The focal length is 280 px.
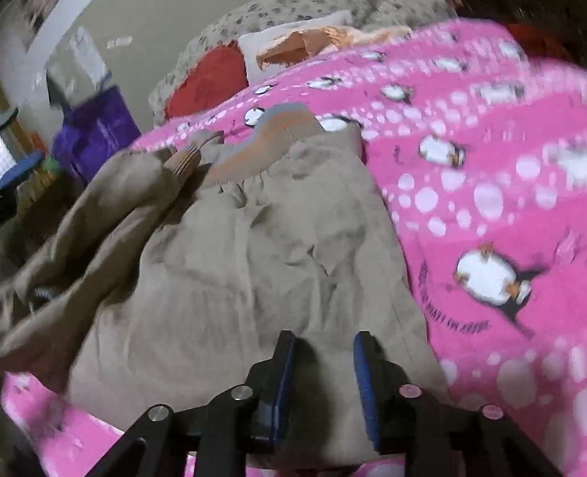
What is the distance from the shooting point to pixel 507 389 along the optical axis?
7.9cm

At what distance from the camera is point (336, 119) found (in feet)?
0.93

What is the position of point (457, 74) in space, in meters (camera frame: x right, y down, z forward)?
(0.198, -0.216, 0.265)

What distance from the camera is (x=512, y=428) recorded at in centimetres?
4.5

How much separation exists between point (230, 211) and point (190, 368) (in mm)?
113

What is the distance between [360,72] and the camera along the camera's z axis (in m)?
0.34

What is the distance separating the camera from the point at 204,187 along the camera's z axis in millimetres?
239

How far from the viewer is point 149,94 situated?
1.13 metres

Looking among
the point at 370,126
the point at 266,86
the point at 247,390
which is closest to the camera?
the point at 247,390

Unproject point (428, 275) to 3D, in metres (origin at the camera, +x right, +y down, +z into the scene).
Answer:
(0.073, 0.019, 0.138)

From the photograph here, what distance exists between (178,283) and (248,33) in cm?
106.1

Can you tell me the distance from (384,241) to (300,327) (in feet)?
0.22

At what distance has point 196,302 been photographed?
0.494 feet

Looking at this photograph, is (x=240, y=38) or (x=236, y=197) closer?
(x=236, y=197)

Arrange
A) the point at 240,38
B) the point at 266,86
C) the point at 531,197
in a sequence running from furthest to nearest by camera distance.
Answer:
1. the point at 240,38
2. the point at 266,86
3. the point at 531,197

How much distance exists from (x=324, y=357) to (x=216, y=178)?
184 mm

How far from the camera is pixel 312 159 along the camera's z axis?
21.3cm

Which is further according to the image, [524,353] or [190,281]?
[190,281]

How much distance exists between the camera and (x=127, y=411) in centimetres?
11.7

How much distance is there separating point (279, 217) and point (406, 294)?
98 millimetres

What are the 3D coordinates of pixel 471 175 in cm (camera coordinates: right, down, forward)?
(12.2, -4.8, 16.2)

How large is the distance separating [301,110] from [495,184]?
0.560 ft

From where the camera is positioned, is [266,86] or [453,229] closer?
[453,229]
